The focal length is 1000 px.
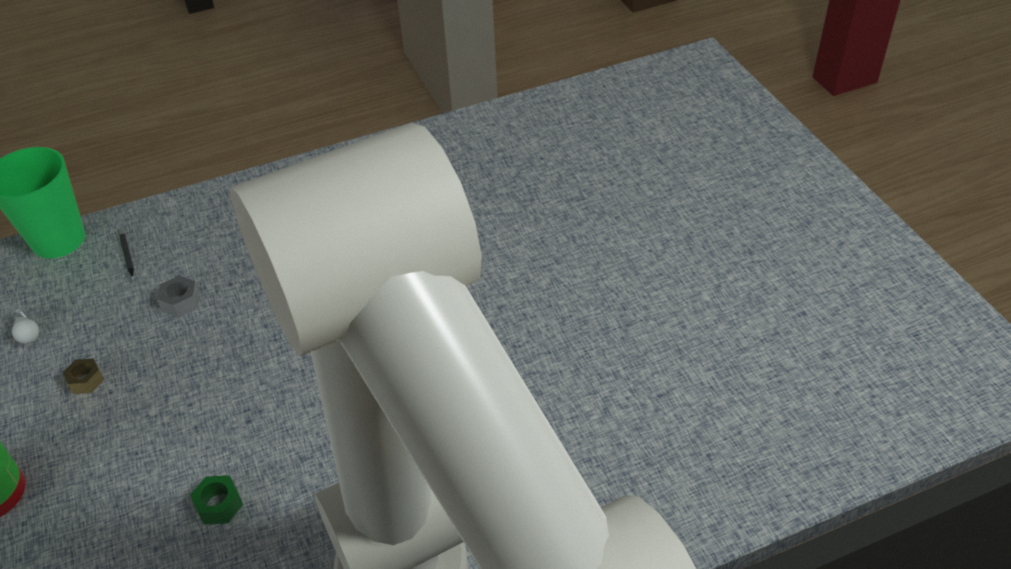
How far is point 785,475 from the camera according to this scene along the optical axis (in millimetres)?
919

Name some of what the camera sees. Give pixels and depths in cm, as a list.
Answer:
- bulb (24, 327): 105.0 cm
- nut (181, 302): 107.4 cm

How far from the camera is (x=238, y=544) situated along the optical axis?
0.892 meters

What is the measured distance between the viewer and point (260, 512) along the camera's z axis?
91.4 cm

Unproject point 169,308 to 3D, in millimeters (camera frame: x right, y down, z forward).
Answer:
(-363, 26, 1079)

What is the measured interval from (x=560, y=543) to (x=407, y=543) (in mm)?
321

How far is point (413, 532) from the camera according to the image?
747 mm

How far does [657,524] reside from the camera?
0.477m

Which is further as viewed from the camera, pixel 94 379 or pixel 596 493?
pixel 94 379

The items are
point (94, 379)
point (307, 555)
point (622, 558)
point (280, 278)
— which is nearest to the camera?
point (280, 278)

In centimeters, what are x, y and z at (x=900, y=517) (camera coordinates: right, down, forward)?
(28.4, 16.7, 71.7)

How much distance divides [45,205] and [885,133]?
7.417 ft

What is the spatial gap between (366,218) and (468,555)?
0.511 metres

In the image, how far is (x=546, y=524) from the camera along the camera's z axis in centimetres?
45.8

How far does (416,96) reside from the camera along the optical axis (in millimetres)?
2918

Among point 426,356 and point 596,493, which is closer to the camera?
point 426,356

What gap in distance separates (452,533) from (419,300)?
36.6 cm

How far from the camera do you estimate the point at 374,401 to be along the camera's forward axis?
1.820 ft
